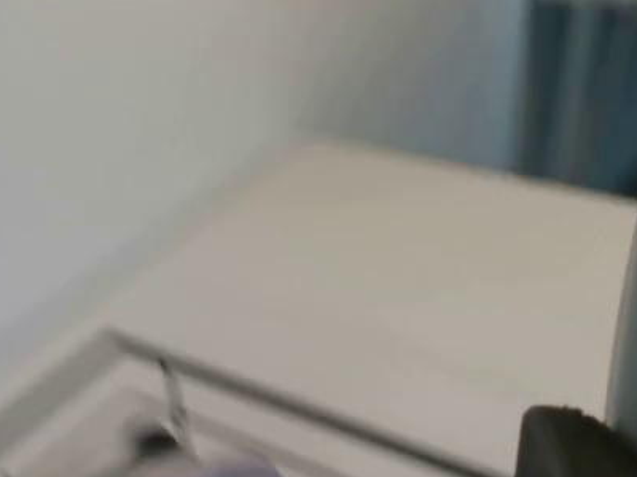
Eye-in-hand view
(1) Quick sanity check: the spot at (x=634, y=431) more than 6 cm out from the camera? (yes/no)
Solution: yes
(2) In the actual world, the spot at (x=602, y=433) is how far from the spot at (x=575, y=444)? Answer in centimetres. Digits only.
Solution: 0.7
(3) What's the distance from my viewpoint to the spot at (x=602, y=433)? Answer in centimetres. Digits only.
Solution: 11.2
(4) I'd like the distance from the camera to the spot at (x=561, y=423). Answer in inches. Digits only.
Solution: 4.5
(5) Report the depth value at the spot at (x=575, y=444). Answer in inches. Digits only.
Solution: 4.2
